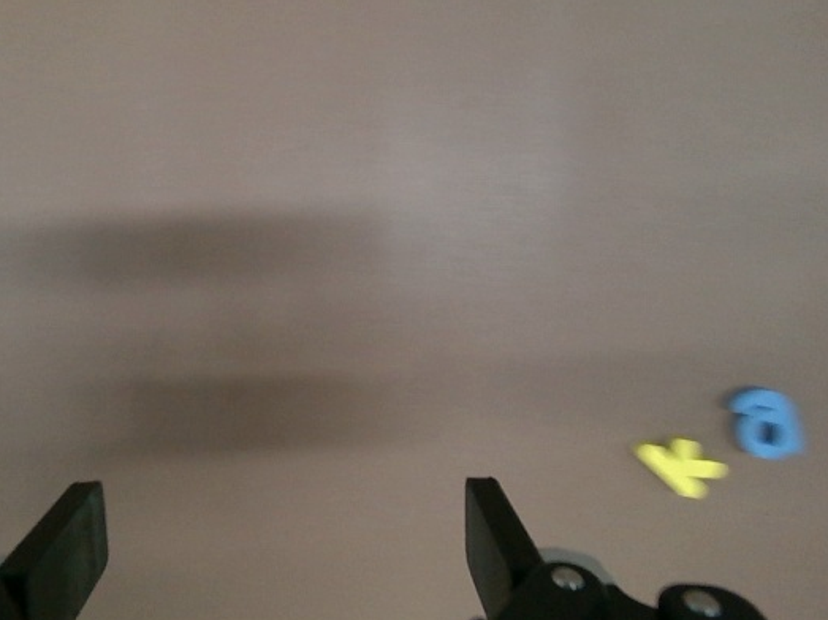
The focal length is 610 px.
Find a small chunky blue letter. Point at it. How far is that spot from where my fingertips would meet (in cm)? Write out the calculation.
Where the fingertips would meet: pixel (285, 487), depth ≈ 16.4 cm
Small chunky blue letter: pixel (765, 419), depth ≈ 28.3 cm
Ahead = object depth − fingertip depth = 28.3 − 16.4 = 11.9 cm
Right of the fingertips ≈ 21.5 cm
Down from the fingertips ≈ 1.3 cm
Total distance = √(ahead² + right² + down²) = √(11.9² + 21.5² + 1.3²) = 24.6 cm
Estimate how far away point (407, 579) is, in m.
0.29
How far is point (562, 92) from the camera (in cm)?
27.9
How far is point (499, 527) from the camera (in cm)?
12.2
